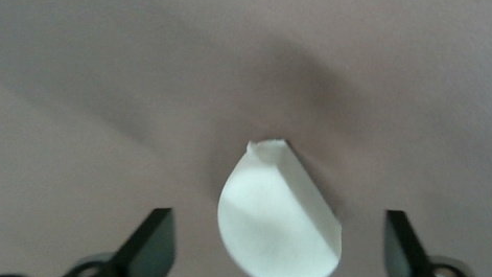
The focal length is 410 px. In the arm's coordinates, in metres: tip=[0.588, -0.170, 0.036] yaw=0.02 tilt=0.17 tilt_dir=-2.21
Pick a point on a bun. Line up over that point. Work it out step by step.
Bun: pixel (278, 225)
Where the gripper would land: (280, 232)
Offset right in the image ≈ -0.001 m
Offset up in the image ≈ 0.003 m
Image right, in the arm's axes = (cos(yaw), sin(yaw)) = (cos(0.02), sin(0.02)) = (1.000, 0.020)
Image up, in the arm's axes = (-sin(yaw), cos(yaw)) = (-0.020, 1.000)
Move = offset right × image right + offset up × image up = -0.001 × (1.000, 0.020) + 0.003 × (-0.020, 1.000) = (-0.001, 0.003) m
New position = tip + move = (0.588, -0.170) + (-0.001, 0.003) = (0.587, -0.167) m
Length of the move = √((-0.001)² + 0.003²) = 0.003 m
Lined up to begin with (within 0.02 m)? 0.003 < 0.02, so yes
